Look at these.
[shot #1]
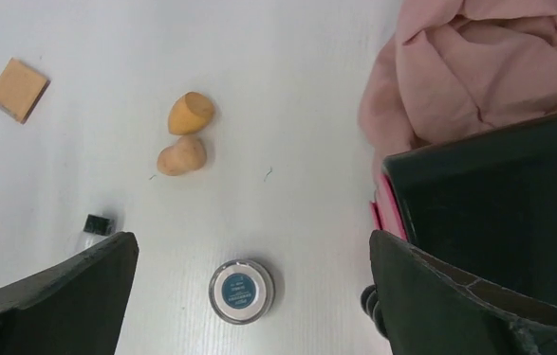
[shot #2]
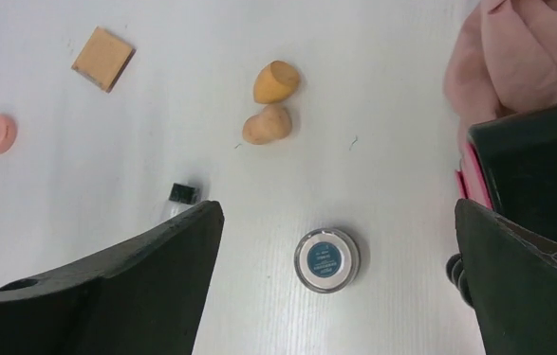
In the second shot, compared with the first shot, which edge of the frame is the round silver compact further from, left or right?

left

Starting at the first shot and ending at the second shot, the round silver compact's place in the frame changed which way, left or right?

right

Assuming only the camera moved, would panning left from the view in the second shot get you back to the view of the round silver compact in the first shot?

no

